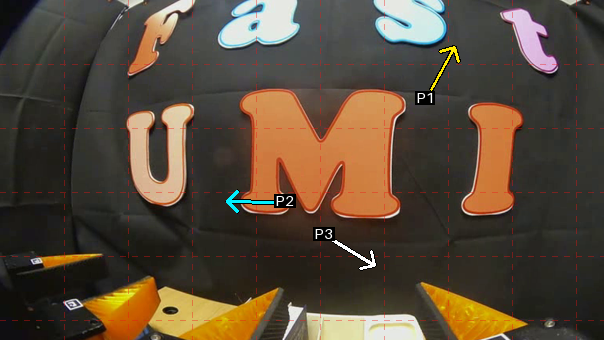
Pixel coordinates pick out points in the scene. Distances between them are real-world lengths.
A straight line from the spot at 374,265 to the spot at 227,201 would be 39 cm long.
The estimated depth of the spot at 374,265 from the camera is 54 cm.
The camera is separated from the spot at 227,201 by 59 cm.
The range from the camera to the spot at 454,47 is 47 cm.
